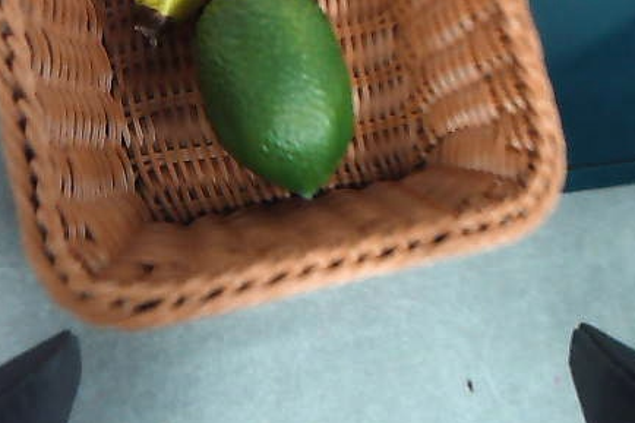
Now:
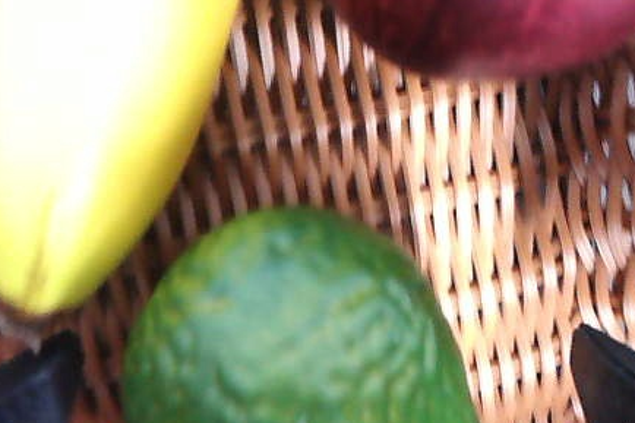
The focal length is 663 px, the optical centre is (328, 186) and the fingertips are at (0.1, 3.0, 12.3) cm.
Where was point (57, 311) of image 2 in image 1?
[170, 15]
